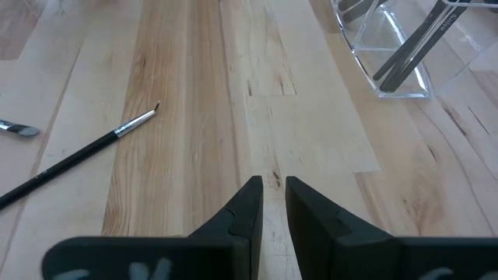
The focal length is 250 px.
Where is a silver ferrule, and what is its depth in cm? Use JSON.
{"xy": [132, 124], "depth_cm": 17.2}
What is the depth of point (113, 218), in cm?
14.1
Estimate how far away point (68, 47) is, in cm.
20.9
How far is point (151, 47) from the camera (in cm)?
21.7
